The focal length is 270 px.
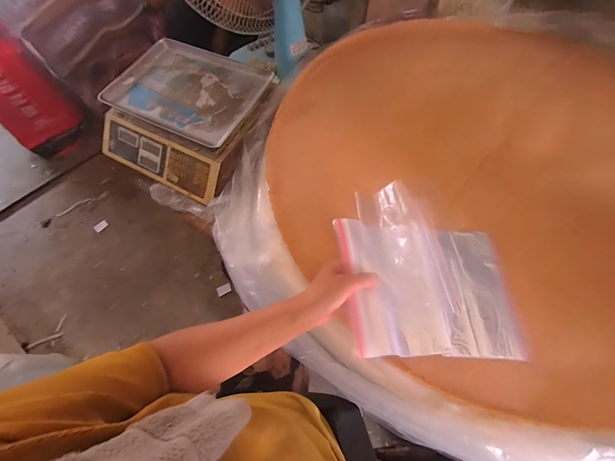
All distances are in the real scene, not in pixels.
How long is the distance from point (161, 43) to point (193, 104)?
0.743 ft

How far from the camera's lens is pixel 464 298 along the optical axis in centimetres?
41.4

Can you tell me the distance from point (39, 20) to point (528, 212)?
65.03 inches

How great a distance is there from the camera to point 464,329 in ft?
1.293

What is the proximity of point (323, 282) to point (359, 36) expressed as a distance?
0.627m

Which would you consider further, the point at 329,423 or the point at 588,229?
the point at 588,229

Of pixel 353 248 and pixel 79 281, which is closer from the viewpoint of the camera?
pixel 353 248

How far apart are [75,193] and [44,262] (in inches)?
12.26

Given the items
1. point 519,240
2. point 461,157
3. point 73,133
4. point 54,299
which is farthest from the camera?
point 73,133

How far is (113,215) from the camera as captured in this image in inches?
45.19

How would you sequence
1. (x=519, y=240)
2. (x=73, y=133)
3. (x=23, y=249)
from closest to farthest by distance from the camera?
(x=519, y=240), (x=23, y=249), (x=73, y=133)

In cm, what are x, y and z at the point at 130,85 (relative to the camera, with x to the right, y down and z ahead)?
(-40.7, -33.4, 62.7)

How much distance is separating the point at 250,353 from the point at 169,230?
0.903m

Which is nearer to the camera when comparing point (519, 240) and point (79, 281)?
point (519, 240)

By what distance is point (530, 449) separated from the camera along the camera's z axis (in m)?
0.343

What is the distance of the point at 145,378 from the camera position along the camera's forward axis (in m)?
0.277

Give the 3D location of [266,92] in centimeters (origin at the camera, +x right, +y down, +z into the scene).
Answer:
(-9.0, -30.4, 60.1)

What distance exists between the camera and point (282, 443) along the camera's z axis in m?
0.324

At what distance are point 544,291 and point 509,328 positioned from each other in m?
0.080

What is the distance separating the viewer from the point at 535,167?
20.57 inches

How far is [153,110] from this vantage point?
1.939 ft

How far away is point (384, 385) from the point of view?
0.404 m

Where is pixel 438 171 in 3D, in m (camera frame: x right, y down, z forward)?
(0.250, -0.113, 0.520)
